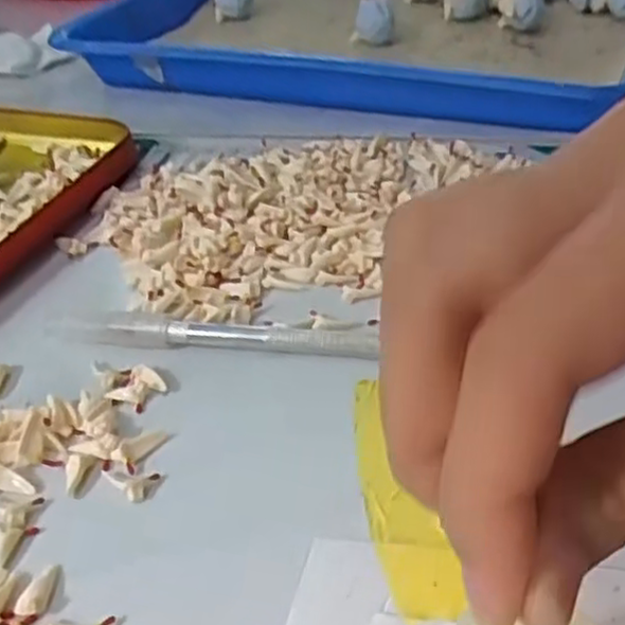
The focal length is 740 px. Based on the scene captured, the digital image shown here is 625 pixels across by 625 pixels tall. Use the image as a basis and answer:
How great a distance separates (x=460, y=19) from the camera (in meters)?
0.503

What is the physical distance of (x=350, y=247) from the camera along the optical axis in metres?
0.306

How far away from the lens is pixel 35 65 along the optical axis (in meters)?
0.509

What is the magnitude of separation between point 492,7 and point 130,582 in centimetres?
44.0

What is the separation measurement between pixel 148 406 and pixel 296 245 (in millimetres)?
95

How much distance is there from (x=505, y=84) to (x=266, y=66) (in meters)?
0.129

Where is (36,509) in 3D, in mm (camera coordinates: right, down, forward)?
(-76, 57, 220)

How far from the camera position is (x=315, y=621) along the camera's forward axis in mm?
173

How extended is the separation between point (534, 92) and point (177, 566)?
0.862ft

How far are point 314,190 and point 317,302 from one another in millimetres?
81

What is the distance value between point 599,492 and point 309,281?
19.3cm

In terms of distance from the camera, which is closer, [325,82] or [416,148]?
[416,148]

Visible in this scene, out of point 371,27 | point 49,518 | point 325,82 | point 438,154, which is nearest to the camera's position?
point 49,518

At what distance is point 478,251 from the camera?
109mm

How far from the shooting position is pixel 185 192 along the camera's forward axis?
0.350 metres

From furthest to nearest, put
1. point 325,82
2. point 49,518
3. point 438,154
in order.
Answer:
point 325,82, point 438,154, point 49,518

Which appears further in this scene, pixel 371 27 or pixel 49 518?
pixel 371 27

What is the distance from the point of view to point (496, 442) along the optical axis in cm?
9.9

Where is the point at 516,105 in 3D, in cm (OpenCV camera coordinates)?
(10.0, -9.9, 36.3)

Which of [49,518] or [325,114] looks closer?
[49,518]

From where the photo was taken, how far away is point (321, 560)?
0.187m

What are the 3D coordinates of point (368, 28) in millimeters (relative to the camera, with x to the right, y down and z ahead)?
(38, -169, 477)

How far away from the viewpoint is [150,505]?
21.6 cm
